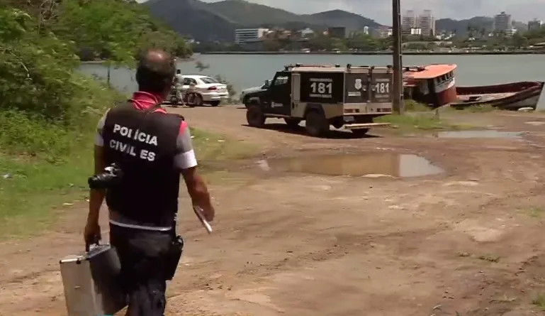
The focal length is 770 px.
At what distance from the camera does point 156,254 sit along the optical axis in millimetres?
3959

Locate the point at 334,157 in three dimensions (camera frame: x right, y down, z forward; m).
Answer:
(1.37, -0.02, 16.89)

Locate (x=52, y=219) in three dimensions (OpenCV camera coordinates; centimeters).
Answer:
(-281, 79, 982)

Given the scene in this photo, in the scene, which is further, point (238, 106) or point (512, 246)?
point (238, 106)

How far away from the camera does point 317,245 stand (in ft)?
28.7

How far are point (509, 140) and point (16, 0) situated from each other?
503 inches

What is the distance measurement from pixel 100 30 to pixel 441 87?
19.8 m

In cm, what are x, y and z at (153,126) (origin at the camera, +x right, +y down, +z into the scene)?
(-60, -16, 387)

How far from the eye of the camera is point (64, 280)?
407 centimetres

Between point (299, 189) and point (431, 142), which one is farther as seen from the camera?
point (431, 142)

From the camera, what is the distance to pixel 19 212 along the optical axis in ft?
33.0

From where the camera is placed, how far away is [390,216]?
34.0ft

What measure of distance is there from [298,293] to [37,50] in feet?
35.2

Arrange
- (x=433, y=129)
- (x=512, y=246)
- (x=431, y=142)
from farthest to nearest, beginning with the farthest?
1. (x=433, y=129)
2. (x=431, y=142)
3. (x=512, y=246)

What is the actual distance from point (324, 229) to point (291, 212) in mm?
1093

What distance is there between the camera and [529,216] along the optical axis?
10.4m

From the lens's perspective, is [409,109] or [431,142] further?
[409,109]

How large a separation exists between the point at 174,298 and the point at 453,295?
249 centimetres

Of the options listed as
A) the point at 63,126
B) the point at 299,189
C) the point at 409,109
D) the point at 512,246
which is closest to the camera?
the point at 512,246

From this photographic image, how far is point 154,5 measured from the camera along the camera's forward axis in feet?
81.3

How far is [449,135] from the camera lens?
22.1 metres

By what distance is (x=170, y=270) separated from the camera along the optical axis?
4.07 m

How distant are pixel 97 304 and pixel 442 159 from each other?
13293 millimetres
